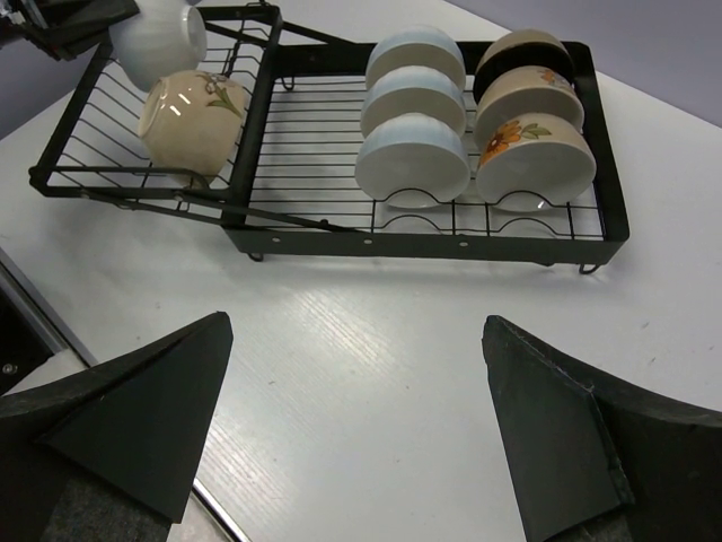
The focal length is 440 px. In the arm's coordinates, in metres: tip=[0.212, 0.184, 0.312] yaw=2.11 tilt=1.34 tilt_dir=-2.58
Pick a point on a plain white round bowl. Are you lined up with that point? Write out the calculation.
Plain white round bowl: pixel (414, 89)
Where the gripper would land if lowered straight down: (394, 431)
Gap right in the image ≈ 0.030 m
Gap up in the image ≈ 0.313 m
Image right, in the arm's axes = (cos(yaw), sin(yaw)) = (cos(2.11), sin(2.11)) = (-0.513, 0.858)
Image up, in the arm's axes = (-sin(yaw), cos(yaw)) = (-0.858, -0.513)
Move = gap right · image right + gap up · image up = 0.030 · (-0.513, 0.858) + 0.313 · (-0.858, -0.513) = (-0.284, -0.135) m
New position = tip + move = (0.212, 0.184) + (-0.284, -0.135) = (-0.072, 0.049) m
Length of the move = √((-0.284)² + (-0.135)²) = 0.314 m
Lined up (within 0.02 m)? 0.314 ≥ 0.02, so no
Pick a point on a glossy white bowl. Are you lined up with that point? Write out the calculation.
Glossy white bowl: pixel (537, 153)
Where the gripper would land if lowered straight down: (394, 431)
Gap right in the image ≈ 0.143 m
Gap up in the image ≈ 0.236 m
Image right, in the arm's axes = (cos(yaw), sin(yaw)) = (cos(2.11), sin(2.11)) = (-0.513, 0.858)
Image up, in the arm's axes = (-sin(yaw), cos(yaw)) = (-0.858, -0.513)
Move = gap right · image right + gap up · image up = 0.143 · (-0.513, 0.858) + 0.236 · (-0.858, -0.513) = (-0.276, 0.002) m
New position = tip + move = (0.212, 0.184) + (-0.276, 0.002) = (-0.064, 0.186) m
Length of the move = √((-0.276)² + 0.002²) = 0.276 m
Lined up (within 0.02 m)? 0.276 ≥ 0.02, so no
